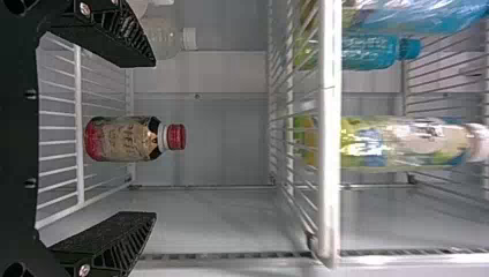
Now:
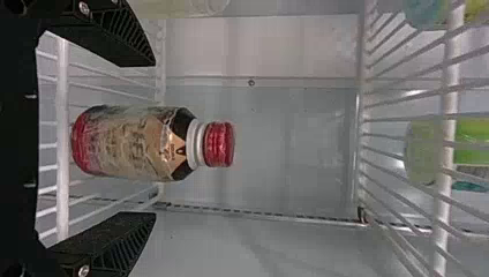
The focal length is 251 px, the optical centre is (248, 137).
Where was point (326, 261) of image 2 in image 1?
[243, 202]
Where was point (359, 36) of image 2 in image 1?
[266, 66]
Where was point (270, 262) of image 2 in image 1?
[210, 205]
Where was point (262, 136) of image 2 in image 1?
[206, 134]
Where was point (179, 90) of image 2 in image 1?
[144, 103]
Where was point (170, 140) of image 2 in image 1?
[148, 134]
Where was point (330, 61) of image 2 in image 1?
[249, 82]
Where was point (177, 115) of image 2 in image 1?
[151, 121]
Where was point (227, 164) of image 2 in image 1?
[182, 148]
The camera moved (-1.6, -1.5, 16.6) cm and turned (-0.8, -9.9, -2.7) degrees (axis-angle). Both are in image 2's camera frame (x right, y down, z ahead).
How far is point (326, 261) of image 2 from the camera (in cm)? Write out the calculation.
Same point in image 1: (243, 202)
Lens distortion: small
Corrected for the turn = (243, 202) rotated by (0.8, 9.9, 2.7) degrees = (284, 200)
Shift in y = 200 - 261 = -61 px
Pixels from centre = 200 - 137 = 63 px
Depth = (focal length * move down - pixels from centre * move ahead) / shift = (251 * (-1.5) - 63 * 16.6) / (-61) = (-376.5 - 1045.8) / (-61) = -1422.3 / (-61) = 23.3 cm
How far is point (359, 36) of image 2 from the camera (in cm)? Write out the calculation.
Same point in image 1: (266, 66)
Lens distortion: small
Corrected for the turn = (266, 66) rotated by (0.8, 9.9, 2.7) degrees = (314, 62)
Shift in x = 314 - 359 = -45 px
Pixels from centre = 314 - 248 = 66 px
Depth = (focal length * move right - pixels from centre * move ahead) / shift = (251 * (-1.6) - 66 * 16.6) / (-45) = (-401.6 - 1095.6) / (-45) = -1497.2 / (-45) = 33.3 cm
